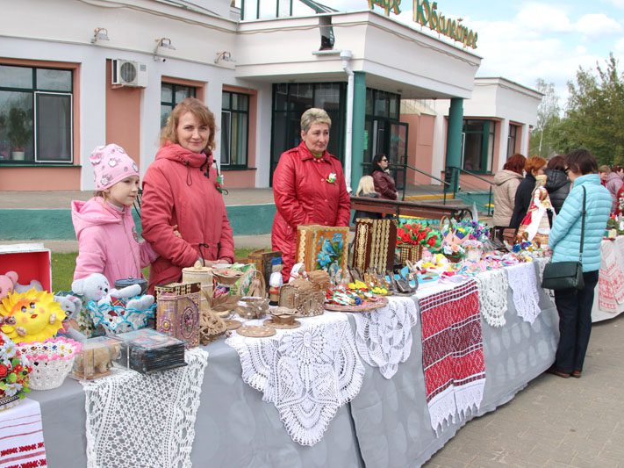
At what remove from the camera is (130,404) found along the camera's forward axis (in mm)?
1918

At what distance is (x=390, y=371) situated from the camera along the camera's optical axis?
3000 mm

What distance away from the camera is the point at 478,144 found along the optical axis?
24.2 metres

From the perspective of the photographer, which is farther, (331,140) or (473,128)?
(473,128)

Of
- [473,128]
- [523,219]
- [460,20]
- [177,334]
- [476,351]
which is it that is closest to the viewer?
[177,334]

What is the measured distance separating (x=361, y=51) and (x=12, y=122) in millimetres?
7232

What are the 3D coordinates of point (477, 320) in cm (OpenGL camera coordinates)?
(101, -52, -384)

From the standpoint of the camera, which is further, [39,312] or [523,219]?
[523,219]

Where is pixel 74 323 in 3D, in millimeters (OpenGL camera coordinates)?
(-804, -303, -2119)

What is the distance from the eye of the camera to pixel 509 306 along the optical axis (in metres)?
4.28

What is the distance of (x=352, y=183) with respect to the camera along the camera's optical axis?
14338 millimetres

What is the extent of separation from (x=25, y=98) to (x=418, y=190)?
11.4m

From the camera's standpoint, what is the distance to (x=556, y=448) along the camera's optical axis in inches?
144

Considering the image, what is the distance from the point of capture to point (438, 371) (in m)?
3.46

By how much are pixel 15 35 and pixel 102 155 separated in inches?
412

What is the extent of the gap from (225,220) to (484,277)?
5.69 feet

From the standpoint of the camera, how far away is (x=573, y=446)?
369cm

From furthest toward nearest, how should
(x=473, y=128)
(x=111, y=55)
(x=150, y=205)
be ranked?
(x=473, y=128)
(x=111, y=55)
(x=150, y=205)

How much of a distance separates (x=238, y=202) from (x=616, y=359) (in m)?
8.38

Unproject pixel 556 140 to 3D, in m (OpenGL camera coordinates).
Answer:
(16.36, 6.27, -42.19)

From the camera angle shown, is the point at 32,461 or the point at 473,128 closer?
the point at 32,461

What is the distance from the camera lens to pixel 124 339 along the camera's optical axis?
204cm

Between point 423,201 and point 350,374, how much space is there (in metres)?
14.2
